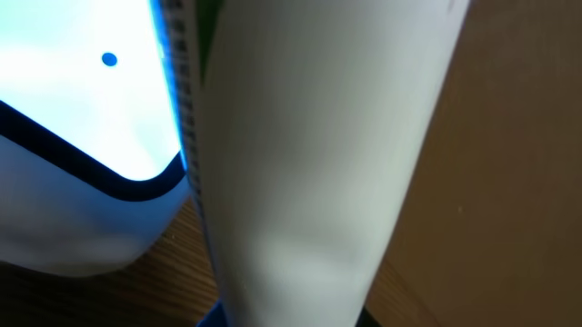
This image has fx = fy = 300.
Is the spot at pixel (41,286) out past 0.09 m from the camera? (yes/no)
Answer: Yes
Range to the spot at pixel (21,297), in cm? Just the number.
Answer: 10.9
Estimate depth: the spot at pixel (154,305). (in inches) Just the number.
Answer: 5.8
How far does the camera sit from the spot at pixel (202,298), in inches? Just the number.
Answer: 6.6
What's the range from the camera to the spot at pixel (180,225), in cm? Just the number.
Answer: 16.5
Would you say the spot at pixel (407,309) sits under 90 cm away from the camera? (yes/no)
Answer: Yes
